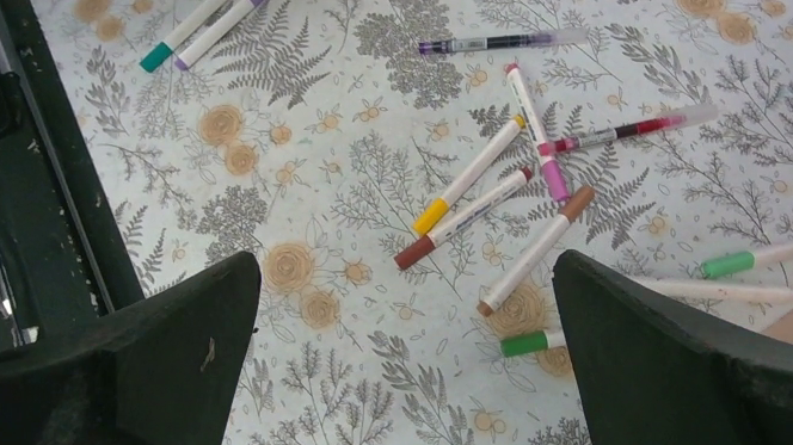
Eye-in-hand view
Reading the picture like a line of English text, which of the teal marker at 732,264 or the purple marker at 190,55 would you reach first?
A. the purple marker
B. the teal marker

A

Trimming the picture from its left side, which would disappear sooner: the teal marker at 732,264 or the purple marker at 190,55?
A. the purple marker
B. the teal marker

A

